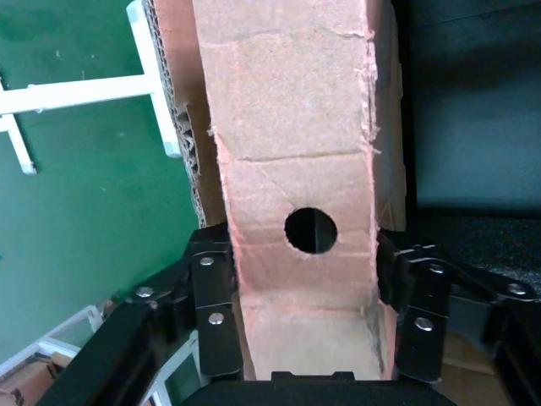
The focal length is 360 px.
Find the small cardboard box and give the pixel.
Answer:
(292, 127)

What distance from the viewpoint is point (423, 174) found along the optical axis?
18.88 inches

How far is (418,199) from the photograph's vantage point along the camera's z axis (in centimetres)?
49.6

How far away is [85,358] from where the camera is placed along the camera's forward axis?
83mm

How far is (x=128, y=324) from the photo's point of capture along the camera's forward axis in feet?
0.305

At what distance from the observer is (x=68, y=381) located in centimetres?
7.7

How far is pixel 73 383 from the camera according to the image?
7.6cm

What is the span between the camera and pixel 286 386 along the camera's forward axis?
7.5cm
